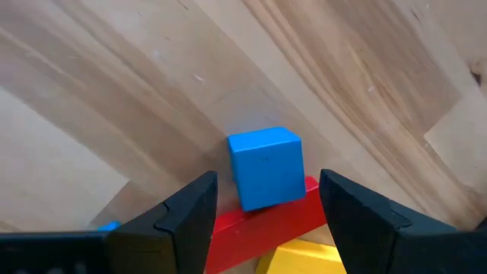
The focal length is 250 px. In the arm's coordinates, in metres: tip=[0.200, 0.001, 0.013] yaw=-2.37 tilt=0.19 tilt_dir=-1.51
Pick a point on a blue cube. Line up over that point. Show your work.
Blue cube: at (265, 165)
Going straight down, the gripper lands at: (270, 178)
Gap right in the picture ≈ -0.002 m
Gap up in the picture ≈ 0.006 m
Picture right, in the arm's axes = (cos(yaw), sin(yaw)) = (cos(-2.37), sin(-2.37)) = (-0.717, -0.697)
Picture up, in the arm's axes = (-sin(yaw), cos(yaw)) = (0.697, -0.717)
Move = gap right × picture right + gap up × picture up = -0.002 × (-0.717, -0.697) + 0.006 × (0.697, -0.717) = (0.006, -0.003) m
Goal = tip + move = (0.200, 0.001) + (0.006, -0.003) = (0.206, -0.002) m
Distance to move = √(0.006² + (-0.003)²) = 0.007 m
Lined up to begin with (within 0.02 m)? 0.007 < 0.02, so yes
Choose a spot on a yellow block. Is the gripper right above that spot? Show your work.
Yellow block: at (293, 261)
Going straight down, the gripper lands at: (270, 178)
Gap right in the picture ≈ 0.018 m
Gap up in the picture ≈ -0.058 m
Picture right, in the arm's axes = (cos(yaw), sin(yaw)) = (cos(-2.37), sin(-2.37)) = (-0.717, -0.697)
Picture up, in the arm's axes = (-sin(yaw), cos(yaw)) = (0.697, -0.717)
Move = gap right × picture right + gap up × picture up = 0.018 × (-0.717, -0.697) + (-0.058) × (0.697, -0.717) = (-0.053, 0.029) m
Goal = tip + move = (0.200, 0.001) + (-0.053, 0.029) = (0.147, 0.030) m
Distance to move = √((-0.053)² + 0.029²) = 0.060 m
Lined up (within 0.02 m)? 0.060 ≥ 0.02, so no
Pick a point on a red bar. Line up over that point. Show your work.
Red bar: at (259, 221)
Going straight down, the gripper lands at: (270, 178)
Gap right in the picture ≈ -0.002 m
Gap up in the picture ≈ -0.028 m
Picture right, in the arm's axes = (cos(yaw), sin(yaw)) = (cos(-2.37), sin(-2.37)) = (-0.717, -0.697)
Picture up, in the arm's axes = (-sin(yaw), cos(yaw)) = (0.697, -0.717)
Move = gap right × picture right + gap up × picture up = -0.002 × (-0.717, -0.697) + (-0.028) × (0.697, -0.717) = (-0.018, 0.021) m
Goal = tip + move = (0.200, 0.001) + (-0.018, 0.021) = (0.182, 0.022) m
Distance to move = √((-0.018)² + 0.021²) = 0.028 m
Lined up to begin with (within 0.02 m)? 0.028 ≥ 0.02, so no
